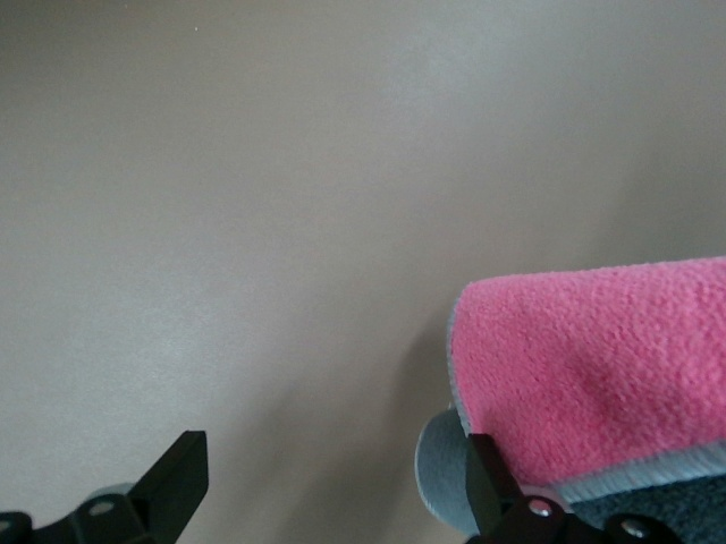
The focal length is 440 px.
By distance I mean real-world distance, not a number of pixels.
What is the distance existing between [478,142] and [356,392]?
0.241 metres

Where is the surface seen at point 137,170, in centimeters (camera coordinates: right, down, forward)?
(-16.0, -7.5, 30.6)

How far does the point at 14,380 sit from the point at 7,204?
0.366 feet

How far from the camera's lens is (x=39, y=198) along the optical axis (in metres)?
0.284

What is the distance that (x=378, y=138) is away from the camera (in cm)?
36.3

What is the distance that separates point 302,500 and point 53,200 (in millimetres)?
256

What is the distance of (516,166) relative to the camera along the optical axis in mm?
396

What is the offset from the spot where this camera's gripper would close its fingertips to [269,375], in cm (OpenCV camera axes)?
(-5.6, 0.5, 13.4)

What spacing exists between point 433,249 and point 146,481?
27.4 centimetres

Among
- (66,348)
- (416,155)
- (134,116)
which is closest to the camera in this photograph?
(66,348)

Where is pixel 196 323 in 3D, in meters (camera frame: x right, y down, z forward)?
(-0.114, 0.031, 0.294)

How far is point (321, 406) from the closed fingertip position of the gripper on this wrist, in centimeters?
14.3

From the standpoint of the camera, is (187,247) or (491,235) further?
(491,235)

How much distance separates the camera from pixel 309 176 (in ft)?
1.113

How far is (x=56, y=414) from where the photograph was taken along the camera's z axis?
261 millimetres

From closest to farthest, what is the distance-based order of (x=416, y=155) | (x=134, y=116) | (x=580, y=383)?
(x=580, y=383), (x=134, y=116), (x=416, y=155)

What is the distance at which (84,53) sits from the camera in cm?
31.3

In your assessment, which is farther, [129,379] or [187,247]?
[187,247]

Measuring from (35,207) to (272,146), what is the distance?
0.532 ft

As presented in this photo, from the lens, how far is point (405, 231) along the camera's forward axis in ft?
1.151

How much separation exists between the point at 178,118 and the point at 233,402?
209 mm

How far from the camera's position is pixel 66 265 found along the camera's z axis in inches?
11.03

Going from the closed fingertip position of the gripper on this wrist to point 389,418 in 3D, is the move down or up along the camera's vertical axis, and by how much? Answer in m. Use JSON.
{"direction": "down", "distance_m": 0.039}

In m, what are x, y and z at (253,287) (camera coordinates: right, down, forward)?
(-0.079, 0.007, 0.309)

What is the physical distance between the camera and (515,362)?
15.1 centimetres

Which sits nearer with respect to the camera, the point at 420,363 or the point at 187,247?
the point at 187,247

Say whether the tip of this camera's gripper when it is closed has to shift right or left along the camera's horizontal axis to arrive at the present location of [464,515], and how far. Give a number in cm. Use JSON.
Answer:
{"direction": "right", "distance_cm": 5.2}
